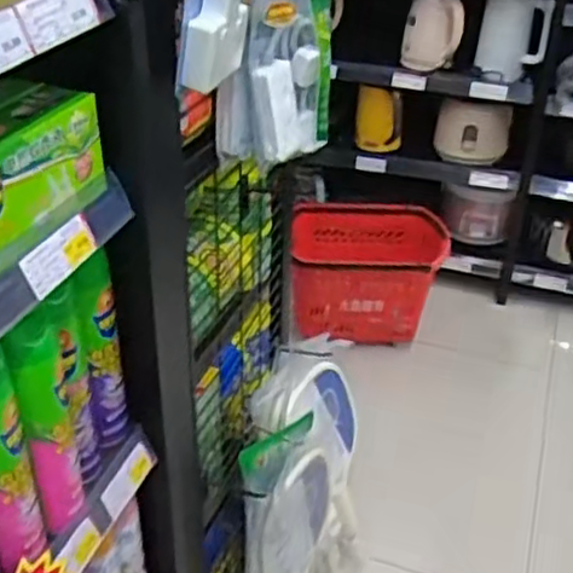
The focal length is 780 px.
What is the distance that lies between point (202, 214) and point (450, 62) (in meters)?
1.382

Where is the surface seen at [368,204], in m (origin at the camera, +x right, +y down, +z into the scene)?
(0.245, -0.247, 2.360)

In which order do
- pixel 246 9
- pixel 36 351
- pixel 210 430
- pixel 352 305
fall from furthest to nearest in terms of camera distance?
pixel 352 305, pixel 210 430, pixel 246 9, pixel 36 351

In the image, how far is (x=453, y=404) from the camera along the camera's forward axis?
235.9 centimetres

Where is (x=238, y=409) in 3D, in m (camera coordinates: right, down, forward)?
(-0.080, 0.204, 1.309)

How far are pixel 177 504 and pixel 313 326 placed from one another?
118.0 cm

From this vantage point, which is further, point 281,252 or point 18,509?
point 281,252

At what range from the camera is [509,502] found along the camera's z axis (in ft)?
7.607

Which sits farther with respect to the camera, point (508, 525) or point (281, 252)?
point (508, 525)

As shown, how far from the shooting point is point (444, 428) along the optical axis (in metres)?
2.334

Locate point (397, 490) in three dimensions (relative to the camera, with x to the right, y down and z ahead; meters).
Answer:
(0.309, 0.572, 2.237)

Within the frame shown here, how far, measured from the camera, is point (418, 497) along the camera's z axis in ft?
7.428

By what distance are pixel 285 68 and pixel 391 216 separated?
4.778 ft

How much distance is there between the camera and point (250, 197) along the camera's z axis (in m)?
1.077

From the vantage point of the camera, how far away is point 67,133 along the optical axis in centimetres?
67.9

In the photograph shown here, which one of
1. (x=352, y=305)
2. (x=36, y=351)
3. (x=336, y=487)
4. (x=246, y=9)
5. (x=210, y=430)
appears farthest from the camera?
(x=352, y=305)

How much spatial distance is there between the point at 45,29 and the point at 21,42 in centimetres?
3.1

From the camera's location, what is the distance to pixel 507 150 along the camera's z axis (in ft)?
7.552

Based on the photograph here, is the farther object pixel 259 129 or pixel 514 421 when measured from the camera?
pixel 514 421

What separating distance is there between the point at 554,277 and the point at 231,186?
63.59 inches

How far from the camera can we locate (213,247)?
1.060 m

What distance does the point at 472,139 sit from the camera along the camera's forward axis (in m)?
2.242

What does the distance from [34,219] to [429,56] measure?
5.956 ft
